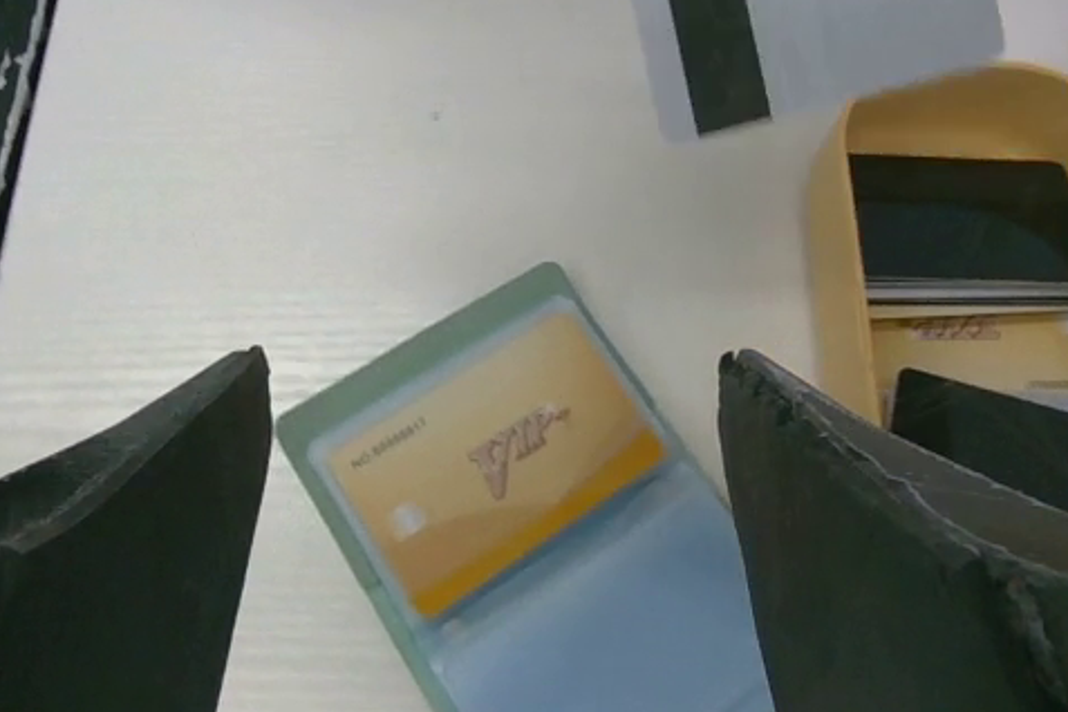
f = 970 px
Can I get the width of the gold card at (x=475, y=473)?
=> about 54 millimeters
